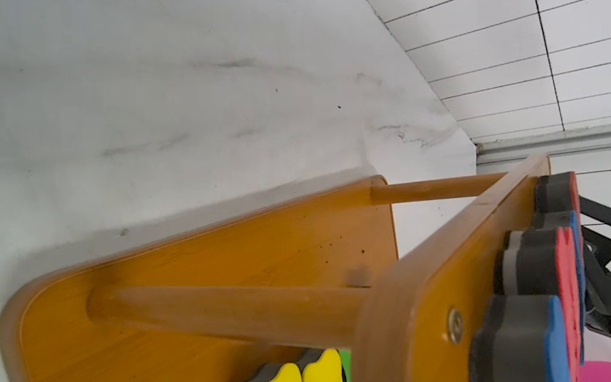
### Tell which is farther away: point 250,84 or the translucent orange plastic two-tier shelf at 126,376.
point 250,84

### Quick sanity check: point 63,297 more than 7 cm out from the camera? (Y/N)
Y

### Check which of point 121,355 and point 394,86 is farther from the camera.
point 394,86

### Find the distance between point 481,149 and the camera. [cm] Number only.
75.5

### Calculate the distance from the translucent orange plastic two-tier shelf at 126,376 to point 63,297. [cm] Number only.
3.9

